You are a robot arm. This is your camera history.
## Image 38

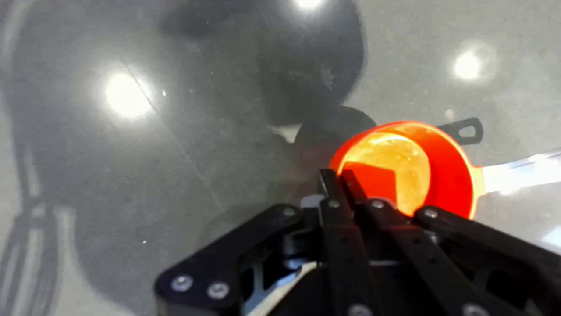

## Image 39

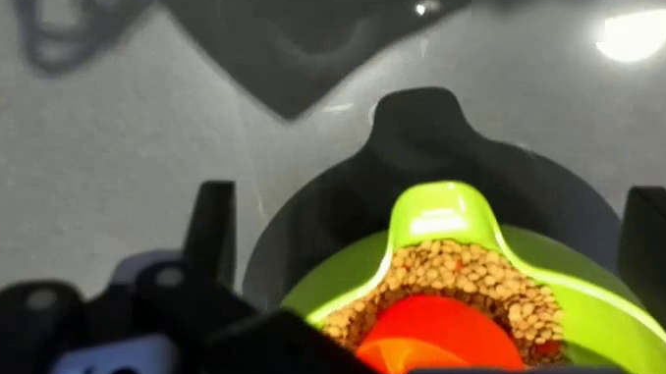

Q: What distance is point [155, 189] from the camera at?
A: About 0.336 metres.
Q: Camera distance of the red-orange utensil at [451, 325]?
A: About 0.314 metres.
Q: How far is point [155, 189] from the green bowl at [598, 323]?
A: About 0.208 metres.
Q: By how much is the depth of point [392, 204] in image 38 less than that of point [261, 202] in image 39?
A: 0.210 metres.
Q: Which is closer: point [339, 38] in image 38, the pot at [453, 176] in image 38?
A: The pot at [453, 176] in image 38.
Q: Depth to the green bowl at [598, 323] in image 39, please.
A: About 0.327 metres.
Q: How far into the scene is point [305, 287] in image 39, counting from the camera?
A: About 0.289 metres.
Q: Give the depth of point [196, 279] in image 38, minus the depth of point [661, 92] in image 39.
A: -0.232 metres.
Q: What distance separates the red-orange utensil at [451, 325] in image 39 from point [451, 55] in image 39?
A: About 0.116 metres.
